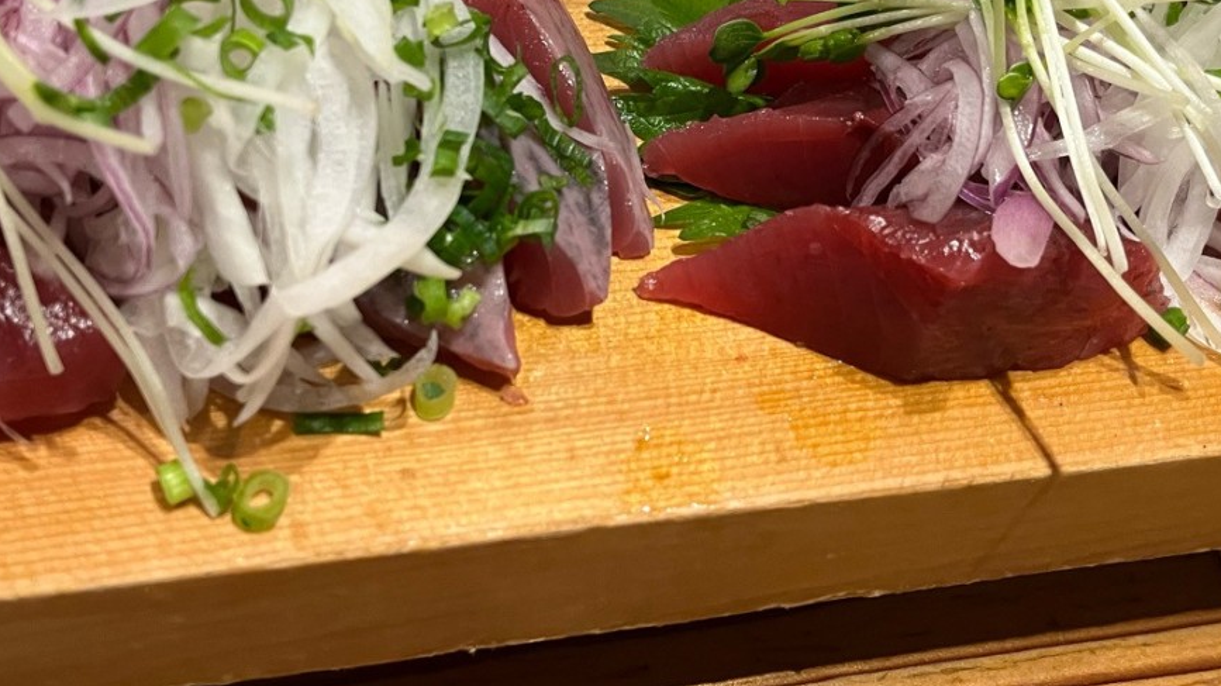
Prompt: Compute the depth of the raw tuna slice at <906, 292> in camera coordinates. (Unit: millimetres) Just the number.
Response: 354

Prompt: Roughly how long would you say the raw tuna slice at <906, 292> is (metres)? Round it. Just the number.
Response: 0.09

